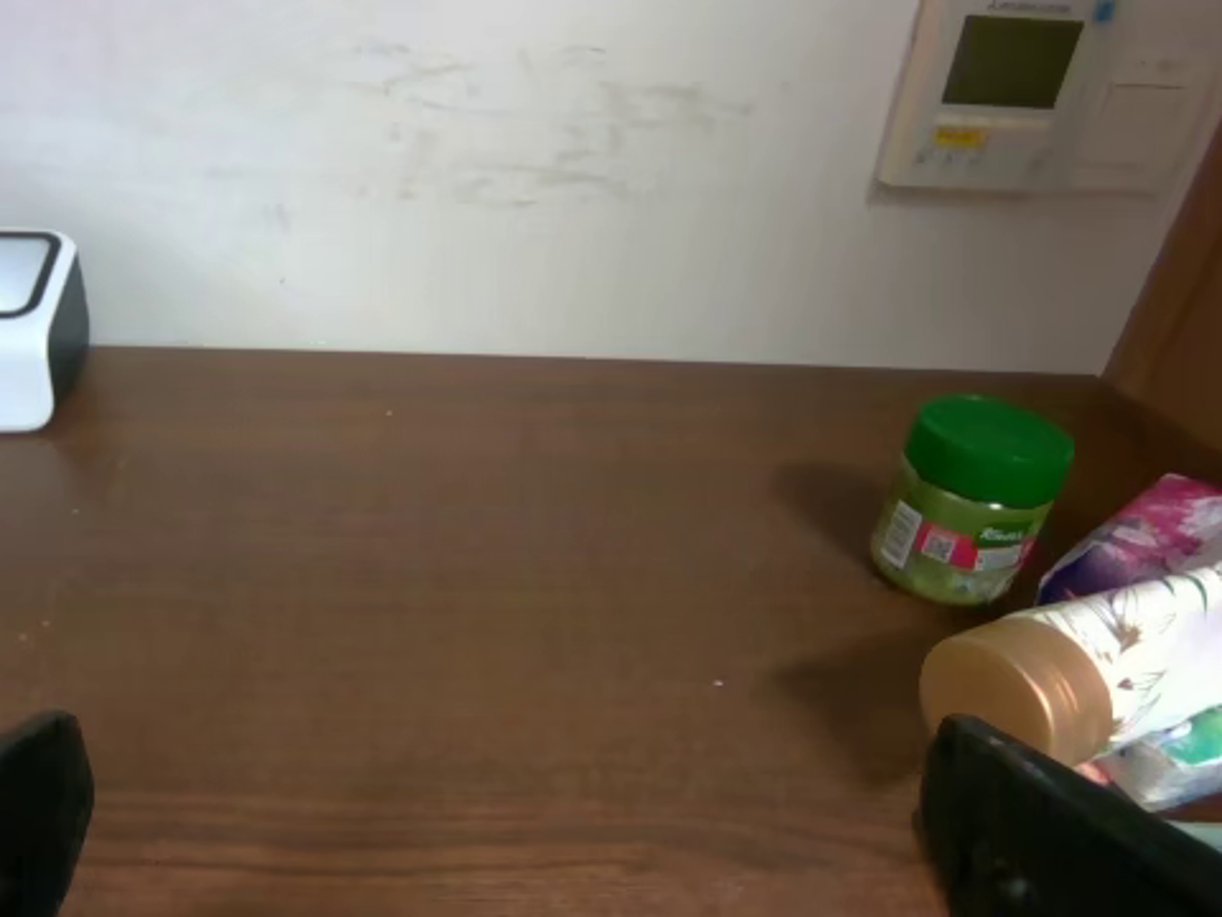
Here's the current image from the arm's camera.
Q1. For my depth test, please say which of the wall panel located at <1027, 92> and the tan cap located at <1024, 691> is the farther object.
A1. the wall panel

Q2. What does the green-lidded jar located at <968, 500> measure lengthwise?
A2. about 99mm

